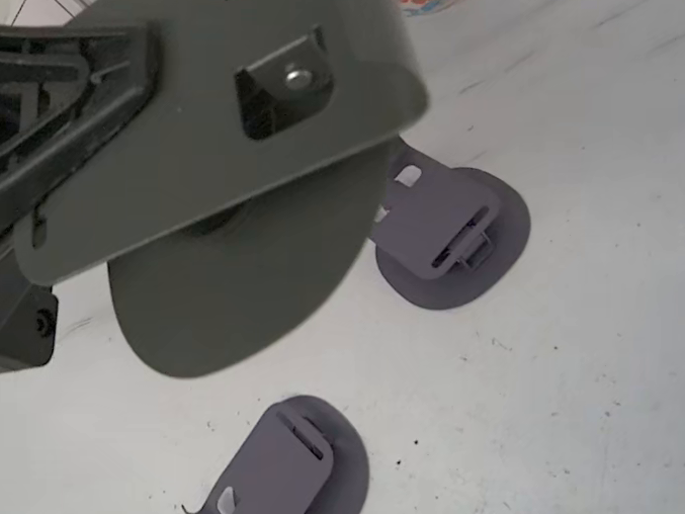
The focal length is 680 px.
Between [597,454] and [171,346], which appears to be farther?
[597,454]

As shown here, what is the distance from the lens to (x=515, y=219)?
0.415 meters

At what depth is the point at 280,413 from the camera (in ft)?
1.348

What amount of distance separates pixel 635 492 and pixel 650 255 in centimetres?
10.1

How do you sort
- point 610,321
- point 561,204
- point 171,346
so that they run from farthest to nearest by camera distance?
point 561,204
point 610,321
point 171,346

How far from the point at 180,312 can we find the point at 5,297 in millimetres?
47

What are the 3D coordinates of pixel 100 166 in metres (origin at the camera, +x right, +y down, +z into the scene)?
(-0.042, -0.015, 0.113)

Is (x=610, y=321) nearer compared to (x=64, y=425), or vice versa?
(x=610, y=321)

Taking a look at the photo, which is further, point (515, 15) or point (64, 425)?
point (64, 425)

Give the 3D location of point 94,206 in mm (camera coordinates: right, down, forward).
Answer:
(-43, -8, 112)

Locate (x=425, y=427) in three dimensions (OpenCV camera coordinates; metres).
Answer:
(0.036, 0.079, 0.386)

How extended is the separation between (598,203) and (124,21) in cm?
32.1

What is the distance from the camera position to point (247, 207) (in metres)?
0.116

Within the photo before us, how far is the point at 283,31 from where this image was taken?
3.96 inches

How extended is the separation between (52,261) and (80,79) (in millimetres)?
32

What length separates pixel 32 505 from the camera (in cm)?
50.3

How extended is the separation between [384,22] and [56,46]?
0.069 metres

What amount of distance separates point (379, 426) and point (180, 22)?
313 mm

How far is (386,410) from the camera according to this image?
401mm

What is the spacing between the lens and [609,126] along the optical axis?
1.357 ft

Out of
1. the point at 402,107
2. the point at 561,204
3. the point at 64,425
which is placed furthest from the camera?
the point at 64,425

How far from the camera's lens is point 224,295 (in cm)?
11.9

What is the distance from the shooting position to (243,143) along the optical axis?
10.0 centimetres
